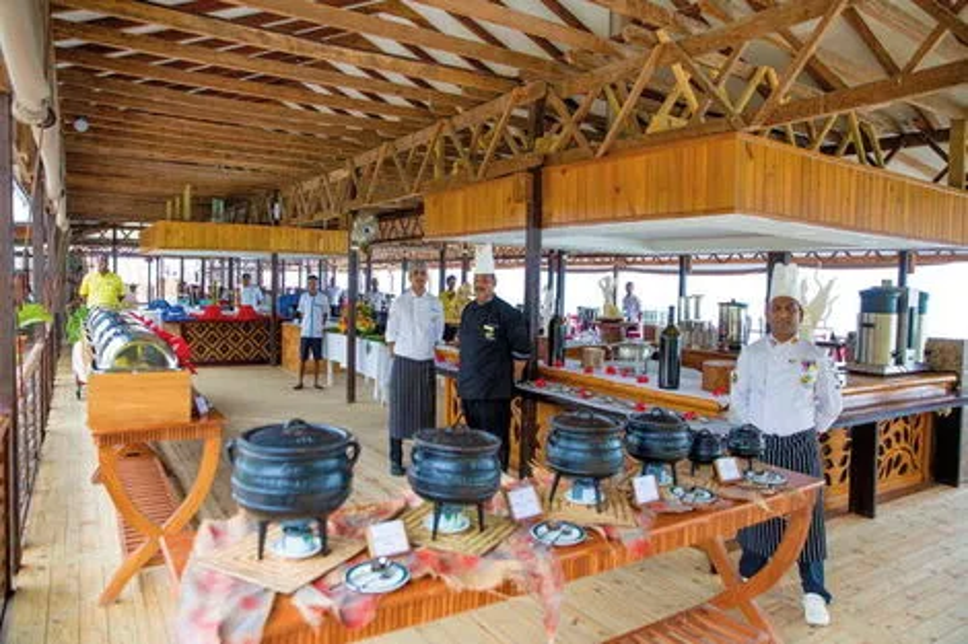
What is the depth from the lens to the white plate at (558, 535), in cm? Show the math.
Opposite edges: (530, 533), (588, 533)
Actual size across the view ≈ 15.4 cm
Size in the image = 588 − 530 = 58 px
Focal length ≈ 710 px
Depth = focal length × actual size ÷ size in the image = 710 × 15.4 ÷ 58 = 188.5 cm
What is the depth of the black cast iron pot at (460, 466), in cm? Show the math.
Opposite edges: (407, 470), (502, 470)
Actual size across the view ≈ 24.4 cm
Size in the image = 502 − 407 = 95 px
Depth = focal length × actual size ÷ size in the image = 710 × 24.4 ÷ 95 = 182.4 cm
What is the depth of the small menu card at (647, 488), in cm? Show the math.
Opposite edges: (646, 474), (646, 504)
Actual size across the view ≈ 9.3 cm
Size in the image = 504 − 474 = 30 px
Depth = focal length × actual size ÷ size in the image = 710 × 9.3 ÷ 30 = 220.1 cm
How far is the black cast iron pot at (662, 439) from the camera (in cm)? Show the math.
Opposite edges: (624, 435), (691, 435)
Actual size across the view ≈ 22.2 cm
Size in the image = 691 − 624 = 67 px
Depth = focal length × actual size ÷ size in the image = 710 × 22.2 ÷ 67 = 235.3 cm
